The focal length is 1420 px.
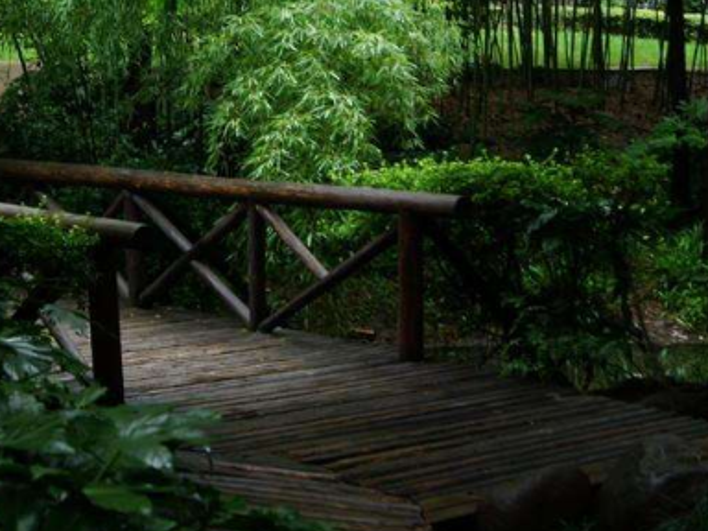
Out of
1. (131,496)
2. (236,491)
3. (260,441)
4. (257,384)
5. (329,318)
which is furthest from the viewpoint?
(329,318)

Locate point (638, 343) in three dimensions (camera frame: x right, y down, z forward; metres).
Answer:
(1.28, 0.35, 6.70)

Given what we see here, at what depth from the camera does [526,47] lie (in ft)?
53.8

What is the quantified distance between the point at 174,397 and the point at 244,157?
4.60 metres

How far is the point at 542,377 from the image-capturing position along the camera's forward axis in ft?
21.1

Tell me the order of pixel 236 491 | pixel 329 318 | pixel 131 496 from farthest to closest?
1. pixel 329 318
2. pixel 236 491
3. pixel 131 496

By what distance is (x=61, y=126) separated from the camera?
10478 millimetres

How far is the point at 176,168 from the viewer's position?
34.9ft

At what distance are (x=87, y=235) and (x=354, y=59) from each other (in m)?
5.66

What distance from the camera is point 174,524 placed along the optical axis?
1683 millimetres

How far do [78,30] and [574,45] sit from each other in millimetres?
10463

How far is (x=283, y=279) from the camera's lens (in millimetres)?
9395

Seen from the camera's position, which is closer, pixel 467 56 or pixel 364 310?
pixel 364 310

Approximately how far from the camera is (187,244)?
788 centimetres

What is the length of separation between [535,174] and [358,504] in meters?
2.36

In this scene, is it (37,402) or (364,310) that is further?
(364,310)

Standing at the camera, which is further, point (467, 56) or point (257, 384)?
point (467, 56)

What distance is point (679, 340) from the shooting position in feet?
34.5

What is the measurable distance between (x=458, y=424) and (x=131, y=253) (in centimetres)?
353

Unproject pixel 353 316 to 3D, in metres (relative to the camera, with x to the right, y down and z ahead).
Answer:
(-0.01, 0.31, 8.93)

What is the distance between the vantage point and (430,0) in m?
11.3

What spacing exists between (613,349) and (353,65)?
4497mm

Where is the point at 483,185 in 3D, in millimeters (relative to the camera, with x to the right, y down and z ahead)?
(584, -367, 6550)
